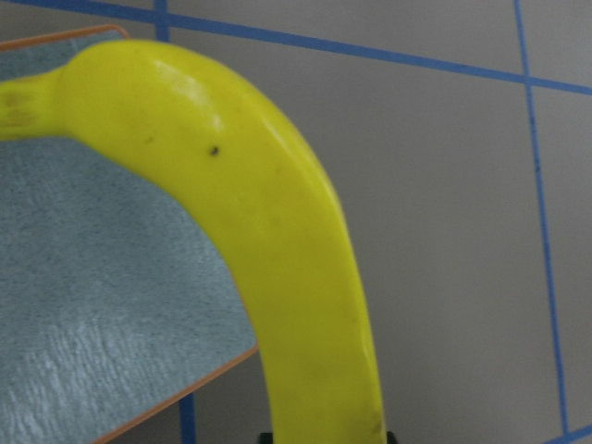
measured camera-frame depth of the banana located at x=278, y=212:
11.3 cm
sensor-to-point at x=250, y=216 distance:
11.4 cm
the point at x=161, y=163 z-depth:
12.0 cm
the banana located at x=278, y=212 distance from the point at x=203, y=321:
16.7 cm
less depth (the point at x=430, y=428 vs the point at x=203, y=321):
The point at x=203, y=321
